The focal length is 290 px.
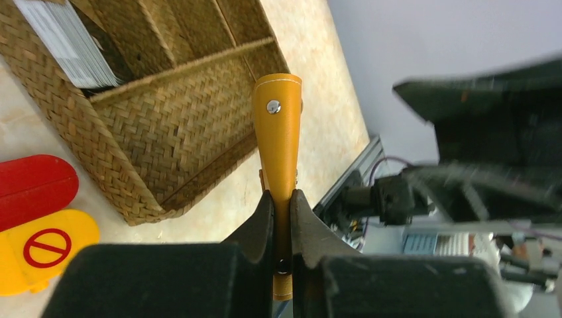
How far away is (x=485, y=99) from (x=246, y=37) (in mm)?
295

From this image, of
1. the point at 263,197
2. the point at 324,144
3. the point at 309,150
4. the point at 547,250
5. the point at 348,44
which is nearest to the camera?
the point at 263,197

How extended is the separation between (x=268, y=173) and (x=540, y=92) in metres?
0.18

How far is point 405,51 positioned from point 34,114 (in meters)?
0.71

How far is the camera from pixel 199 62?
0.854 feet

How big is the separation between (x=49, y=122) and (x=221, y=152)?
0.16 meters

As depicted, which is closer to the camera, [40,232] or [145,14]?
[40,232]

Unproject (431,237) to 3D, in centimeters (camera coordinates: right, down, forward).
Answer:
(41.6, 22.3, 81.0)

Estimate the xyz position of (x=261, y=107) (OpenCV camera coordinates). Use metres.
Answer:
(-0.011, -0.024, 0.134)

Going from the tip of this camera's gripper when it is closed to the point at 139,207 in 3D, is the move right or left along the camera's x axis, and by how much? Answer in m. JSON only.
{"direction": "left", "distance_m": 0.111}

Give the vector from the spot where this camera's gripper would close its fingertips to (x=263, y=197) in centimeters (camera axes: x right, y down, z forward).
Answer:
(-1.0, -0.2, -1.8)

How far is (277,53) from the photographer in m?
0.38

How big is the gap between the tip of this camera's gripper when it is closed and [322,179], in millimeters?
386

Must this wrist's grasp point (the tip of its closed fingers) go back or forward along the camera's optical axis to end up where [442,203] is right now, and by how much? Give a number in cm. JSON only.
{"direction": "forward", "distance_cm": 3.8}

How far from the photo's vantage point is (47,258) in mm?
177

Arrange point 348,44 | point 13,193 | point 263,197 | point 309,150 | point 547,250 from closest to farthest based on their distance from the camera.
point 263,197 < point 13,193 < point 309,150 < point 348,44 < point 547,250

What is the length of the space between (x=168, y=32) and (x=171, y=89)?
6.4 cm

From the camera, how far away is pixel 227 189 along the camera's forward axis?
0.34 metres

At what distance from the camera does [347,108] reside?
0.68m

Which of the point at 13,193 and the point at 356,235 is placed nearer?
the point at 13,193

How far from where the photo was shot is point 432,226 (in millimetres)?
828

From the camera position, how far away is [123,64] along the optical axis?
0.846ft

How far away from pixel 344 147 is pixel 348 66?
0.26 m

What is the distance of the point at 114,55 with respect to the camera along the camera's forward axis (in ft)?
0.81

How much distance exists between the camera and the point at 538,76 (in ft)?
0.57

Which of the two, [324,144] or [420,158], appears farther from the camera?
[420,158]

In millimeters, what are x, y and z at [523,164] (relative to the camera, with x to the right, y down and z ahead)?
(156, 4, 185)
